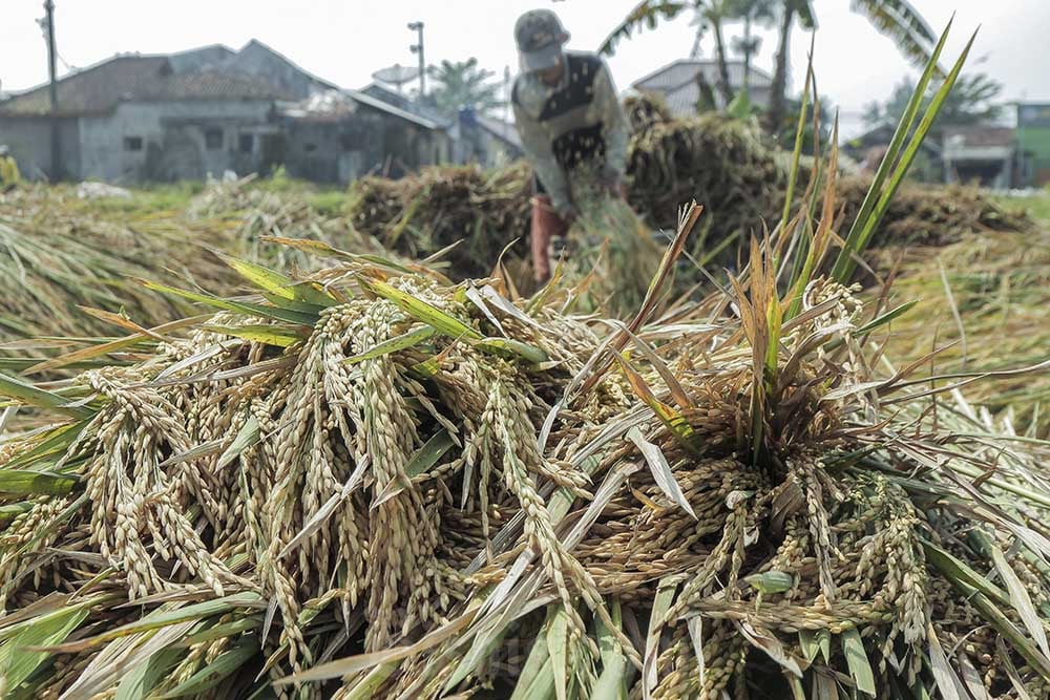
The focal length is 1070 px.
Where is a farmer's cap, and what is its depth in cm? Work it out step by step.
Location: (540, 40)
Edges: (538, 69), (541, 9)
Size in the image = √((541 - 538)² + (69 - 9)²) = 60 px
Actual size ≈ 26.7 cm
Distance = focal length × actual size / size in the image = 1070 × 26.7 / 60 = 476.1 cm
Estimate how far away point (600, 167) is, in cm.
509.2
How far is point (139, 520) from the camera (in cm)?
221.2
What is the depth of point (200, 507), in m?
2.255
